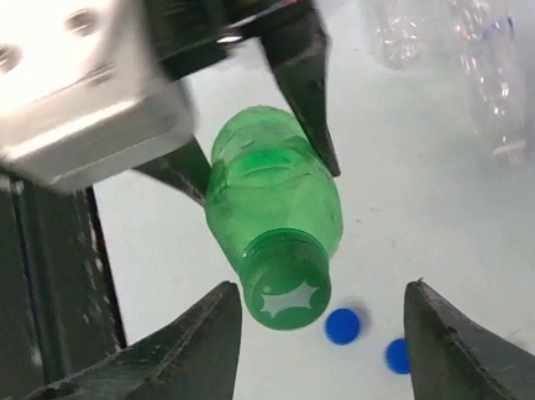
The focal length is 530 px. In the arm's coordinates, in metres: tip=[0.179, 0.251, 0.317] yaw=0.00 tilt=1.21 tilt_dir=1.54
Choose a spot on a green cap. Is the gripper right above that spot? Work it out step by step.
Green cap: pixel (284, 268)
Going straight down, the gripper lands at: (314, 310)
Offset right in the image ≈ -0.011 m
Offset up in the image ≈ 0.013 m
Image right, in the arm's axes = (cos(yaw), sin(yaw)) = (cos(0.00), sin(0.00)) = (1.000, 0.000)
Image up, in the arm's axes = (-sin(yaw), cos(yaw)) = (0.000, 1.000)
Move = offset right × image right + offset up × image up = -0.011 × (1.000, 0.000) + 0.013 × (0.000, 1.000) = (-0.011, 0.013) m
New position = tip + move = (0.179, 0.251) + (-0.011, 0.013) = (0.168, 0.264) m
Length of the move = √((-0.011)² + 0.013²) = 0.017 m
Lined up (within 0.02 m)? 0.017 < 0.02, so yes
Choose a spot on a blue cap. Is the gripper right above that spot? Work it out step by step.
Blue cap: pixel (342, 321)
Going straight down, the gripper lands at: (314, 310)
Offset right in the image ≈ 0.038 m
Offset up in the image ≈ 0.036 m, ignoring height (the point only appears below the landing spot because of the viewpoint)
Image right, in the arm's axes = (cos(yaw), sin(yaw)) = (cos(0.00), sin(0.00)) = (1.000, 0.000)
Image up, in the arm's axes = (-sin(yaw), cos(yaw)) = (0.000, 1.000)
Move = offset right × image right + offset up × image up = 0.038 × (1.000, 0.000) + 0.036 × (0.000, 1.000) = (0.038, 0.036) m
New position = tip + move = (0.179, 0.251) + (0.038, 0.036) = (0.217, 0.287) m
Length of the move = √(0.038² + 0.036²) = 0.052 m
Lined up (within 0.02 m)? 0.052 ≥ 0.02, so no
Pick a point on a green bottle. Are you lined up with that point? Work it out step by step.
Green bottle: pixel (273, 200)
Going straight down, the gripper lands at: (314, 310)
Offset right in the image ≈ -0.015 m
Offset up in the image ≈ 0.046 m
Image right, in the arm's axes = (cos(yaw), sin(yaw)) = (cos(0.00), sin(0.00)) = (1.000, 0.000)
Image up, in the arm's axes = (-sin(yaw), cos(yaw)) = (0.000, 1.000)
Move = offset right × image right + offset up × image up = -0.015 × (1.000, 0.000) + 0.046 × (0.000, 1.000) = (-0.015, 0.046) m
New position = tip + move = (0.179, 0.251) + (-0.015, 0.046) = (0.164, 0.297) m
Length of the move = √((-0.015)² + 0.046²) = 0.048 m
Lined up (within 0.02 m)? 0.048 ≥ 0.02, so no
